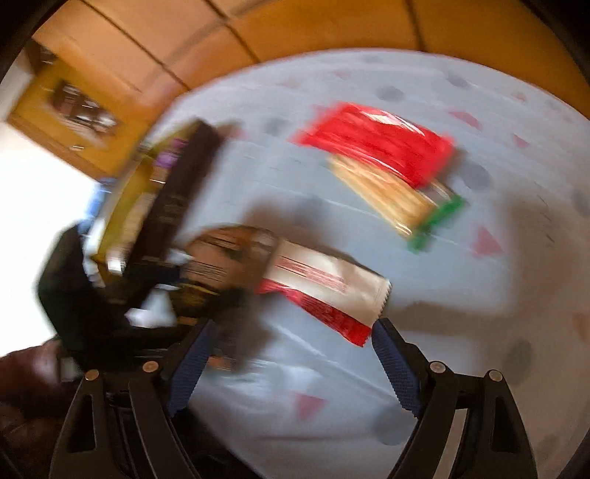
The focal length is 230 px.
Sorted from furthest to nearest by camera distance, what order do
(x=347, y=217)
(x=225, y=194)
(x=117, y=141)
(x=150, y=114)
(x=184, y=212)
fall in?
(x=117, y=141), (x=150, y=114), (x=184, y=212), (x=225, y=194), (x=347, y=217)

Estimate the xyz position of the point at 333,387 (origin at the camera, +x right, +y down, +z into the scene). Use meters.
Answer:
(0.026, 0.084, 0.128)

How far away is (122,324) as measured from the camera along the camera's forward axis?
14.0cm

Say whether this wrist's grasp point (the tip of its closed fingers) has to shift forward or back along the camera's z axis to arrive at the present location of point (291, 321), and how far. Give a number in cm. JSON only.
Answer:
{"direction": "forward", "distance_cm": 2.7}

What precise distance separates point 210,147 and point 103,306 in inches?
9.53

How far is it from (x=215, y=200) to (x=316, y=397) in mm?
220

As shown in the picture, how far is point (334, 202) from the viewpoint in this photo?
174 mm

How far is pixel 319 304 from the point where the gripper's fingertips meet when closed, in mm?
24

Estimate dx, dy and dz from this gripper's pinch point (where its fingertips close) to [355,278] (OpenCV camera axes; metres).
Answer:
(0.039, -0.023, 0.014)

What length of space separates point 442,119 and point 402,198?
0.120 meters

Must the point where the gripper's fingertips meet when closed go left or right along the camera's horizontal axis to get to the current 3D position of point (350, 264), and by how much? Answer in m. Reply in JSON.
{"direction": "right", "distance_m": 0.037}

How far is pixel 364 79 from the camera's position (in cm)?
21.4

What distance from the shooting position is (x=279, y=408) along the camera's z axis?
13.6cm

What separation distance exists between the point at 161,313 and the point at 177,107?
2.471 ft

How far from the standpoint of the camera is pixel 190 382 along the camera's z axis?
7.5cm

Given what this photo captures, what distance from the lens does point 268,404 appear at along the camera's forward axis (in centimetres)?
14.0

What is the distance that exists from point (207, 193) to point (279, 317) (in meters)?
0.182

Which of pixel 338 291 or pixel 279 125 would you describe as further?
pixel 279 125

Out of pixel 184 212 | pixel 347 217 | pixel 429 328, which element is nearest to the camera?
pixel 429 328

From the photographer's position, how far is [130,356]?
11.8cm

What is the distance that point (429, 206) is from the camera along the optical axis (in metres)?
0.125

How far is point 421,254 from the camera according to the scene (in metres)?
0.134

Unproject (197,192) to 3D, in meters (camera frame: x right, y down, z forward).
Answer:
(-0.126, -0.086, 0.270)

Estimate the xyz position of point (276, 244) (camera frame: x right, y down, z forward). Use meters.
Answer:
(-0.013, -0.010, 0.175)

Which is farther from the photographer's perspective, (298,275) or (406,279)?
(298,275)

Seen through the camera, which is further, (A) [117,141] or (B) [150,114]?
(A) [117,141]

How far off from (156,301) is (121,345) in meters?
0.119
